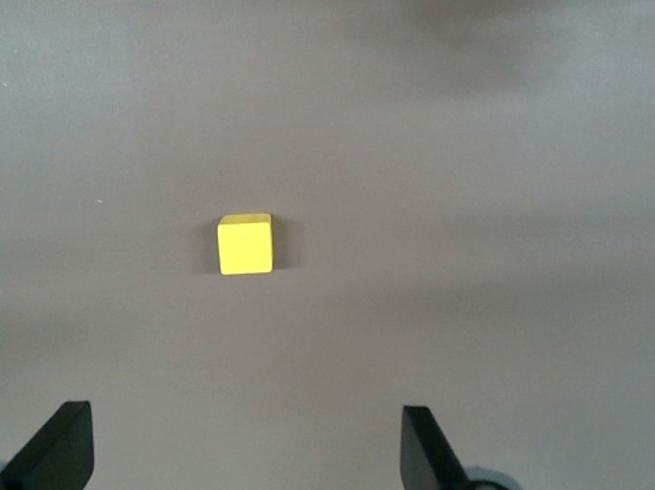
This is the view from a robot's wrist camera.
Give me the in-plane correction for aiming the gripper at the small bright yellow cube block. 2.7 centimetres left, then 1.3 centimetres up
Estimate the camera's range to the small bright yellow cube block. about 49.9 centimetres
